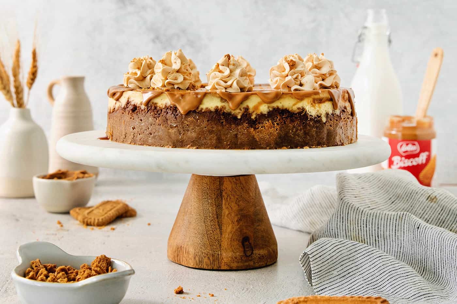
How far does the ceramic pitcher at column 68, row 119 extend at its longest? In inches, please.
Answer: 5.2 inches
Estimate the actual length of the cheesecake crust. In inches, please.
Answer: 9.3 inches
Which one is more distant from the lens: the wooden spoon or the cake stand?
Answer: the wooden spoon
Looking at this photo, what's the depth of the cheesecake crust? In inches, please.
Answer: 31.6 inches
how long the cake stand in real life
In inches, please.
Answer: 12.9 inches
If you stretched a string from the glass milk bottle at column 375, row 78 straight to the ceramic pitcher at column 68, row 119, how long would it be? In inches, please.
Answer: 17.1 inches
